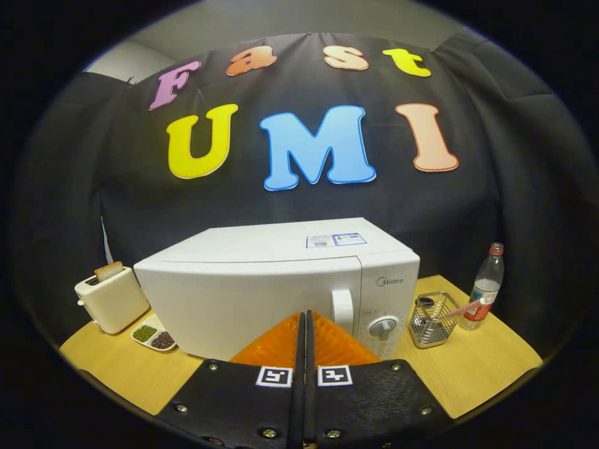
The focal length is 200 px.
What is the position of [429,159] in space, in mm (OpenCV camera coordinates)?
(412, -246, 527)

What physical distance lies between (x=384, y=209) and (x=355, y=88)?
20.57 inches

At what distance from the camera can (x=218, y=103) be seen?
2.053 ft

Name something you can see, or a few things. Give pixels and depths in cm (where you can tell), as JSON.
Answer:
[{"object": "square black-and-white marker", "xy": [274, 376], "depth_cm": 6.0}, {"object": "black textured plate", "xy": [234, 399]}]

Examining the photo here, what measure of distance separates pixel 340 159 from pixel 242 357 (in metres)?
0.63

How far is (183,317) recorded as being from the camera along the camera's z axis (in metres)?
0.24

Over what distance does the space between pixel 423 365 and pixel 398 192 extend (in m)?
0.54

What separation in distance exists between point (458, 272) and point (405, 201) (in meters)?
0.35

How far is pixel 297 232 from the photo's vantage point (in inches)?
14.47

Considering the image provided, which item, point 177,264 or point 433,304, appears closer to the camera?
point 177,264

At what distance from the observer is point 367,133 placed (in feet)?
1.89

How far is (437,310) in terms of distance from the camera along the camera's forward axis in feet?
1.03

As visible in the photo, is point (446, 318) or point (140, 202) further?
point (140, 202)

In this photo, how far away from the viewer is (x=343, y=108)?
1.890 ft

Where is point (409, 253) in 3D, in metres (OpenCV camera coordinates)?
(0.128, 0.038, 0.212)

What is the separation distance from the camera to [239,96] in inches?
24.33

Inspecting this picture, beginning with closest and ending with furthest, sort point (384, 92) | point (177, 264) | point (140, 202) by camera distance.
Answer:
point (177, 264), point (384, 92), point (140, 202)

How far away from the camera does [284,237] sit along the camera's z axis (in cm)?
33.1
